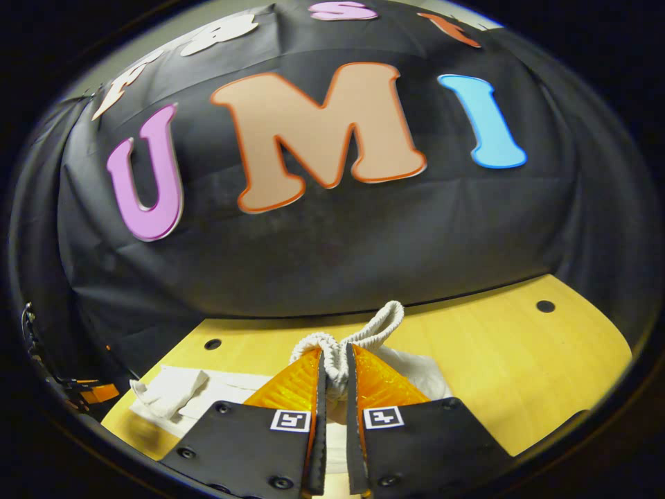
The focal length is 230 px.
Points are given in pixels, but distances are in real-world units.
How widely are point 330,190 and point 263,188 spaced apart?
0.115 meters

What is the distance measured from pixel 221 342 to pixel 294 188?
0.454 m

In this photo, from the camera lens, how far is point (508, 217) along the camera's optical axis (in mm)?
363

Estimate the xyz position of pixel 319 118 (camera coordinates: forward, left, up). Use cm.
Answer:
(31.3, 2.2, 25.2)

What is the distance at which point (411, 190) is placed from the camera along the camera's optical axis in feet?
1.209

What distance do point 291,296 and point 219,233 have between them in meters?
0.209

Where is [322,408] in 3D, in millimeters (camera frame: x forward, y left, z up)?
(69, 4, -74)

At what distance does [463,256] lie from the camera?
15.71 inches

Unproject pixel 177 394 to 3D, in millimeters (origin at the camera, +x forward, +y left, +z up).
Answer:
(262, 309, -322)

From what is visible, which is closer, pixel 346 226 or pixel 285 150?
pixel 285 150

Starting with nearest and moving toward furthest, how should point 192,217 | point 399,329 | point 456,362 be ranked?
point 456,362 → point 192,217 → point 399,329

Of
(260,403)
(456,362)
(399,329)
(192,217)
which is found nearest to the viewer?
(260,403)

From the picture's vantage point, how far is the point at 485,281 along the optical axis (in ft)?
1.383

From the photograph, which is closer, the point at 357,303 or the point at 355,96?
the point at 355,96

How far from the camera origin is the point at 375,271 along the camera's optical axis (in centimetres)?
42.2

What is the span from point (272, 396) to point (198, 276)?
44.5 centimetres

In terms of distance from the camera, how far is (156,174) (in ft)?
1.020

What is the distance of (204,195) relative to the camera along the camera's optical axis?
356 mm

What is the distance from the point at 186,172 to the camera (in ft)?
1.108

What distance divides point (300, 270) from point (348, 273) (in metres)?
0.093

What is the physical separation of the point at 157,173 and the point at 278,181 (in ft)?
0.857

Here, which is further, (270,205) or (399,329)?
(399,329)

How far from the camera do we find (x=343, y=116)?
0.316m
